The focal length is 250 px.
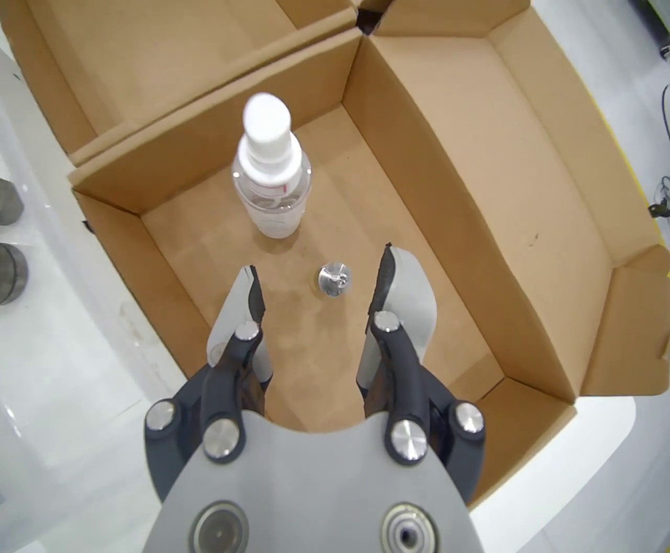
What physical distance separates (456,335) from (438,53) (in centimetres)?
24.4

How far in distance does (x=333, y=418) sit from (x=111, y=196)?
0.240 meters

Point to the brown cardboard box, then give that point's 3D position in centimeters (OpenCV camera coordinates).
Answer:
(472, 156), at (10.7, -8.0, 17.5)

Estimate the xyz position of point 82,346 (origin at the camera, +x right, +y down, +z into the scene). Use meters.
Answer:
(-0.197, 0.065, 0.194)

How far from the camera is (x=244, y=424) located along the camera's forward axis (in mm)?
61

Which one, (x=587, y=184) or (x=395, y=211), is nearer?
(x=395, y=211)

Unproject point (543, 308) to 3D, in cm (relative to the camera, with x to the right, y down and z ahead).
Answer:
(16.0, 3.1, 17.3)

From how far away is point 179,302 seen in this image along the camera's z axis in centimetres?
18.3

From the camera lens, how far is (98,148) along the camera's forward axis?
139 millimetres

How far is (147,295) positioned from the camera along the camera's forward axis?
151 mm

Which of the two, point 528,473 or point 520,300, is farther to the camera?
point 528,473

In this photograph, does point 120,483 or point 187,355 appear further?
point 120,483

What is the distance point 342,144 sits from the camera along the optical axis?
0.727 ft

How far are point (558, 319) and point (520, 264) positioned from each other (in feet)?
0.192

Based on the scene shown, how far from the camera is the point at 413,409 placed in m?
0.063

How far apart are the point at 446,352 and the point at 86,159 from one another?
304mm

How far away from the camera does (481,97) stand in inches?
8.09

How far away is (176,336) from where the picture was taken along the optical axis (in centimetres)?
15.4
